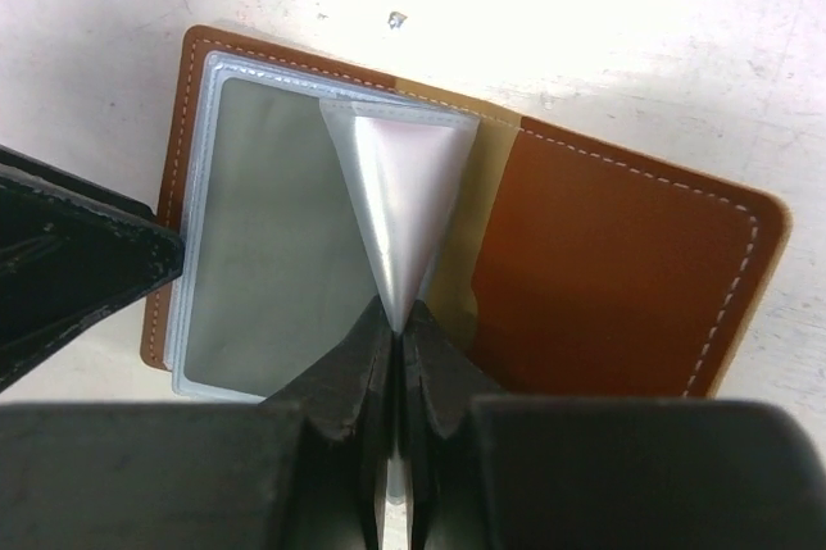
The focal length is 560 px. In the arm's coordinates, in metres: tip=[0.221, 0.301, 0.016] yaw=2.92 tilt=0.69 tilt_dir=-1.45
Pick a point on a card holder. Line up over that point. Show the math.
Card holder: pixel (609, 251)
Going straight down, the gripper lands at: (406, 296)
Offset right in the picture ≈ 0.053 m
Offset up in the picture ≈ 0.018 m
Picture right, in the arm's axes = (cos(yaw), sin(yaw)) = (cos(2.92), sin(2.92)) = (-0.976, 0.220)
Picture up, in the arm's axes = (-sin(yaw), cos(yaw)) = (-0.220, -0.976)
Move = offset right × picture right + offset up × picture up = 0.053 × (-0.976, 0.220) + 0.018 × (-0.220, -0.976) = (-0.056, -0.006) m
Target = tip + move = (0.221, 0.301) + (-0.056, -0.006) = (0.165, 0.295) m
Distance to move = √((-0.056)² + (-0.006)²) = 0.056 m
Already lined up (within 0.02 m)? 0.056 ≥ 0.02, so no
